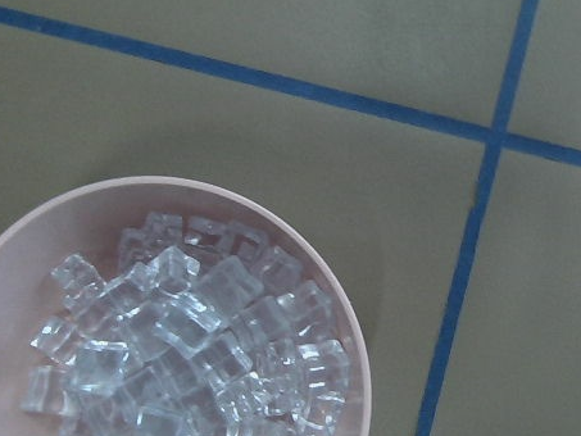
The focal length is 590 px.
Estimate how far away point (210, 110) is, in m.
0.368
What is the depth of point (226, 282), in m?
0.314
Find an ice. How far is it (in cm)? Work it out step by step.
Location: (46, 396)
Edge pixels: (48, 412), (54, 365)
Size in pixels = √((54 − 48)² + (412 − 365)²) = 47 px
Physical size ≈ 2.6 cm
Distance from the camera = focal length × physical size / size in pixels = 590 × 2.6 / 47 = 32.6 cm
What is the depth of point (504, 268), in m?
0.370
